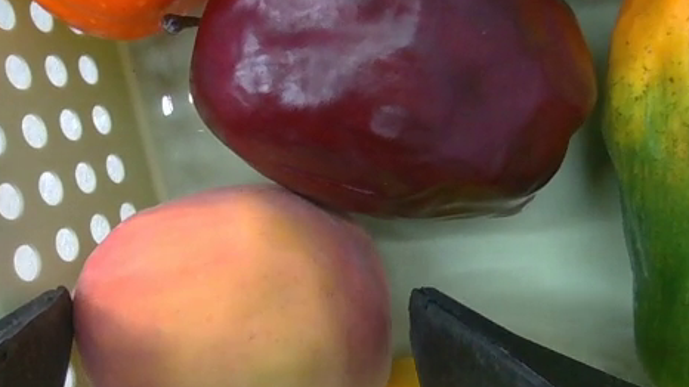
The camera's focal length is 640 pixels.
[request] In Hebrew reading order, which of the peach or the dark red fruit at (392,71) would be read first?
[reply] the dark red fruit
[request] If y counts upward from the bottom of the image, does max(y of the dark red fruit at (392,71), y of the peach) equal the y of the dark red fruit at (392,71)?
[reply] yes
[request] Assuming the lens faces south, is the peach east or west of the dark red fruit at (392,71)?
[reply] east
